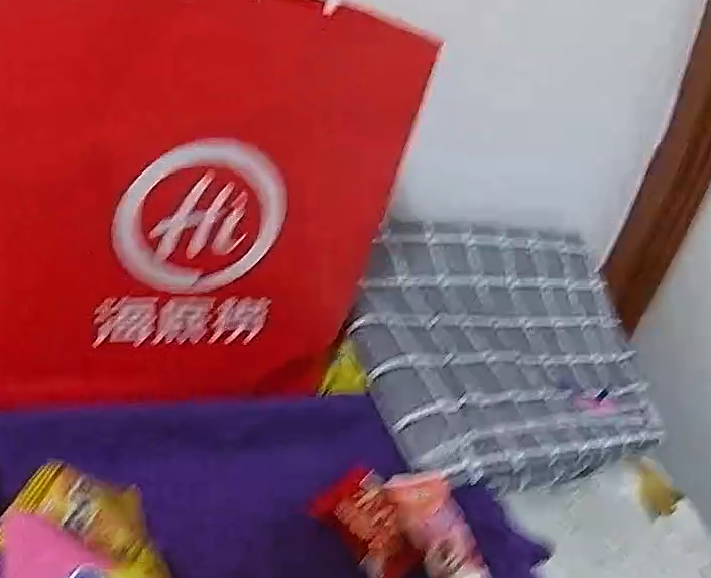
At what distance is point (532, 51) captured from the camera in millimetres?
523

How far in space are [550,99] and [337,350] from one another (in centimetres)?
33.3

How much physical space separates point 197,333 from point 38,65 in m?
0.18

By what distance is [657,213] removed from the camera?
2.266 feet

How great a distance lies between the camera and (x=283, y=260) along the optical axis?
345mm

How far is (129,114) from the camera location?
256 mm

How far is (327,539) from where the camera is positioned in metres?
0.34

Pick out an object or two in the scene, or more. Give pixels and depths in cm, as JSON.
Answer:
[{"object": "red paper bag", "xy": [200, 190], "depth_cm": 29.4}, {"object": "small red packet", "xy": [361, 528], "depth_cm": 33.9}, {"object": "pink tube packet", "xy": [462, 573], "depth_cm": 32.3}, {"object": "purple cloth", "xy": [260, 563], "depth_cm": 31.4}]

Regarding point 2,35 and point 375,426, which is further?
point 375,426

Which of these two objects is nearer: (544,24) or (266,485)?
(266,485)

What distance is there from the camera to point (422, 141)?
0.52 meters

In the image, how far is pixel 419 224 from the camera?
540 mm

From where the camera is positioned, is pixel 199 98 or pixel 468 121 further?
pixel 468 121

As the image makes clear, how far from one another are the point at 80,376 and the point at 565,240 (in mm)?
498

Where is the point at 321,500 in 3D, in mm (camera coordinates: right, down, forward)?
(-18, 123, 349)

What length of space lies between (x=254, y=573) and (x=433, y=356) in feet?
0.68

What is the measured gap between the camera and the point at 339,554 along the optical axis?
338 mm

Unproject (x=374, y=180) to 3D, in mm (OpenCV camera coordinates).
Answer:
(12, -61, 345)
